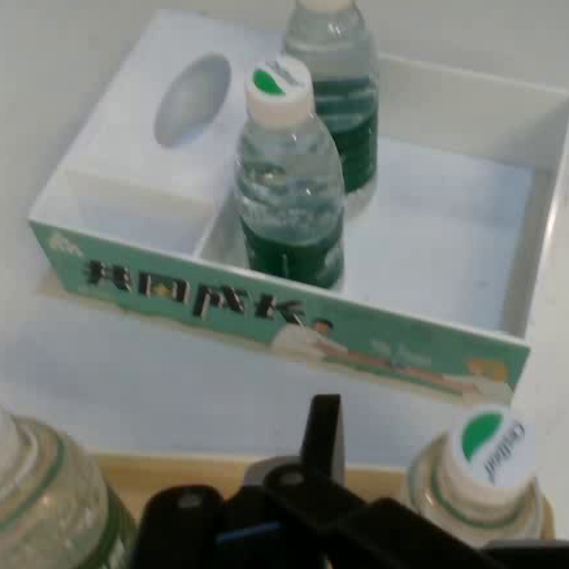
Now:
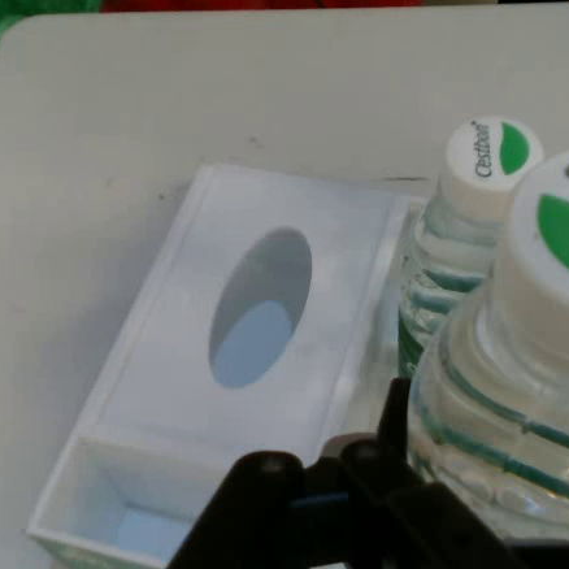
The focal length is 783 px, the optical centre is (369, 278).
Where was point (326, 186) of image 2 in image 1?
[246, 28]
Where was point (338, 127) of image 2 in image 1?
[271, 8]
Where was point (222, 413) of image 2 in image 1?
[160, 161]
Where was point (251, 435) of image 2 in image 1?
[178, 174]
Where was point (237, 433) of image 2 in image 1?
[169, 172]
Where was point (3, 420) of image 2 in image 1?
[8, 190]
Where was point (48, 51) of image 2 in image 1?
out of view
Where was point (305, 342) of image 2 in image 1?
[221, 123]
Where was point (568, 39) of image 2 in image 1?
out of view
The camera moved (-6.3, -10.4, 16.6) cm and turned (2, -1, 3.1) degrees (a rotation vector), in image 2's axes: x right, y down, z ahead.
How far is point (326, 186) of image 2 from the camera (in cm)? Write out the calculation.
In image 1: (246, 28)
Lens distortion: small
With the camera's turn undone = (246, 28) rotated by (-2, 1, -3.1) degrees = (249, 65)
Disparity in y = 65 - 186 = -121 px
Pixels from centre = 65 - 278 = -213 px
Depth = (focal length · move down - pixels from centre · move ahead) / disparity = (783 · (-10.4) - (-213) · 16.6) / (-121) = (-8143.2 - (-3535.8)) / (-121) = -4607.4 / (-121) = 38.1 cm
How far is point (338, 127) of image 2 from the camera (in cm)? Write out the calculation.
In image 1: (271, 8)
Lens distortion: small
With the camera's turn undone = (271, 8) rotated by (-2, 1, -3.1) degrees = (272, 44)
Disparity in y = 44 - 127 = -83 px
Pixels from centre = 44 - 278 = -234 px
Depth = (focal length · move down - pixels from centre · move ahead) / disparity = (783 · (-10.4) - (-234) · 16.6) / (-83) = (-8143.2 - (-3884.4)) / (-83) = -4258.8 / (-83) = 51.3 cm
